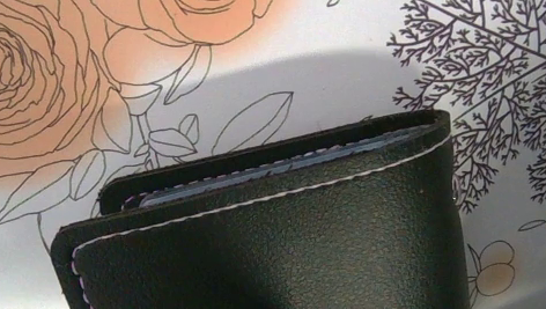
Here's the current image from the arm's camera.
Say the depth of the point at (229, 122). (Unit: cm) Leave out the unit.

10.2

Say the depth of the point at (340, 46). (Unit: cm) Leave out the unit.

10.4

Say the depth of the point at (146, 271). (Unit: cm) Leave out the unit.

9.0

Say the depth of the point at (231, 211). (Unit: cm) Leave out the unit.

9.1

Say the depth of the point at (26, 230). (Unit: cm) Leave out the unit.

9.8

